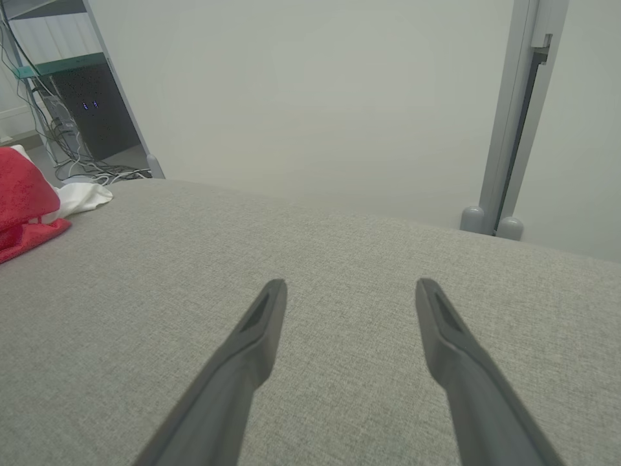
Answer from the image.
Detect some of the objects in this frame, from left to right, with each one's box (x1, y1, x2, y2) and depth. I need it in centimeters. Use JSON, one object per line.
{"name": "white cloth", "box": [11, 145, 113, 223], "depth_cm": 38.9}
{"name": "black computer tower", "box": [47, 63, 140, 160], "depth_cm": 169.3}
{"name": "white partition panel", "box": [88, 0, 512, 228], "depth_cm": 55.7}

